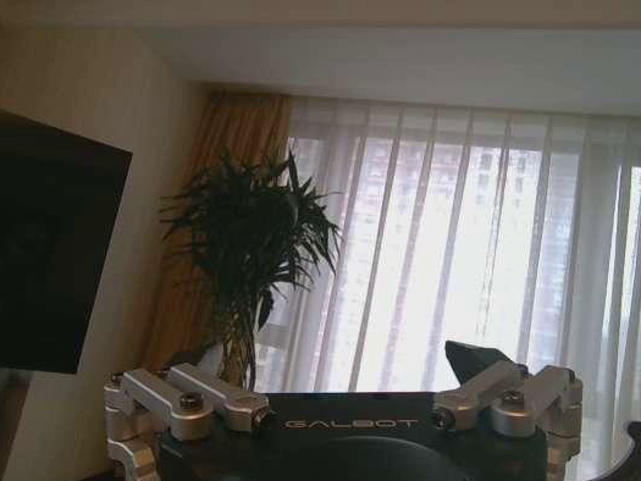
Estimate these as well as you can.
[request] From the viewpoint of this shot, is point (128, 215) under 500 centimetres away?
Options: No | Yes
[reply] Yes
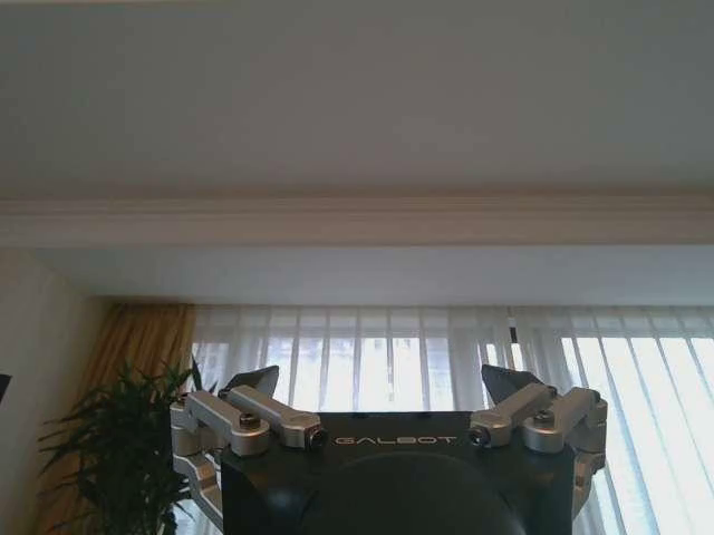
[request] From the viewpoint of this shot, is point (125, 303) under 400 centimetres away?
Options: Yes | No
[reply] Yes
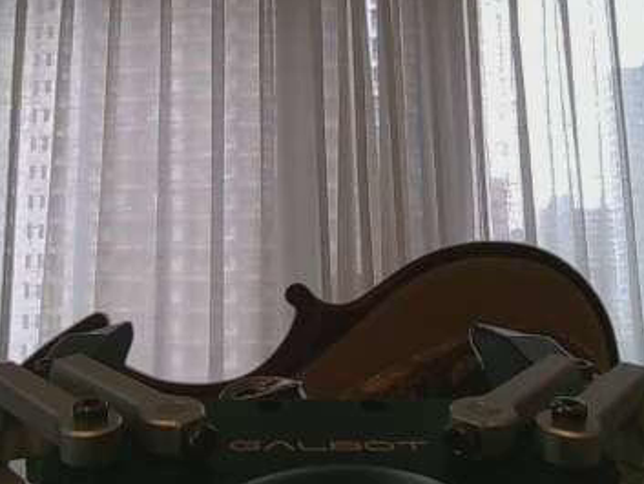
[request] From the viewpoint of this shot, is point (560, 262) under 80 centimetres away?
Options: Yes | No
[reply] No
